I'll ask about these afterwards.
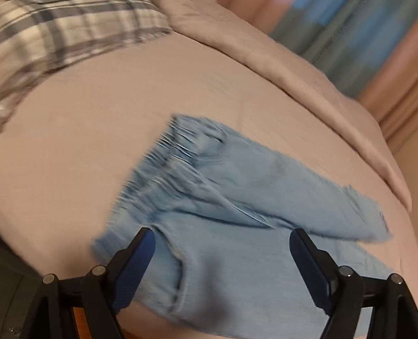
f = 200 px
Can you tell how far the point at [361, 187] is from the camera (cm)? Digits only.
46.9
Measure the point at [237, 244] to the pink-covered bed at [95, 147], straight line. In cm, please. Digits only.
18.9
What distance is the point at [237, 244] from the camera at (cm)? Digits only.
19.0
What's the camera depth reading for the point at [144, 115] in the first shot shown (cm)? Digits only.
26.4
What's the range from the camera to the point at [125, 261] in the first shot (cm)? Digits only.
7.5
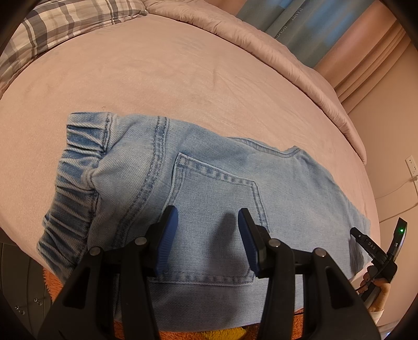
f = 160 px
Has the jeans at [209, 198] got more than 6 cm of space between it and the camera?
yes
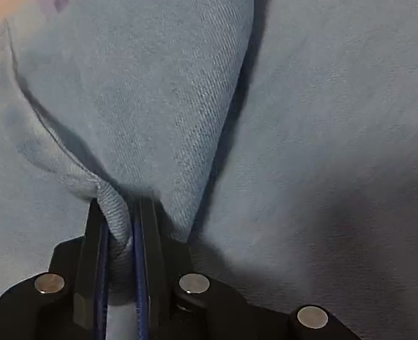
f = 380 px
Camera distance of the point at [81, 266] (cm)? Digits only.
8.1
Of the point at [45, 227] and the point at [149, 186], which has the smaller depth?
point at [149, 186]
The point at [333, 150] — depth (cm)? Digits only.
11.9
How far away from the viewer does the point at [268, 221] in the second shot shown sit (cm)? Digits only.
13.9
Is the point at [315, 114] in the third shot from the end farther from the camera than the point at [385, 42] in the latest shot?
yes
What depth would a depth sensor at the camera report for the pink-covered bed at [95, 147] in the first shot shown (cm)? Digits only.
19.8
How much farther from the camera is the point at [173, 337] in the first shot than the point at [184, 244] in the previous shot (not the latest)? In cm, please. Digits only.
2.0
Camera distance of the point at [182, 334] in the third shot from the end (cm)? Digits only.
12.5
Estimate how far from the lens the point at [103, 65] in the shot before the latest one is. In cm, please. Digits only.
15.2
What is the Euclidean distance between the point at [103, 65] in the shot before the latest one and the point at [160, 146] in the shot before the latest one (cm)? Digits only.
18.7
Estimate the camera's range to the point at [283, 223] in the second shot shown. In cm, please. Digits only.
14.7
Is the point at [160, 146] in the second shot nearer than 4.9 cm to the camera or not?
no
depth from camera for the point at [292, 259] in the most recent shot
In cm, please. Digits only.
11.6
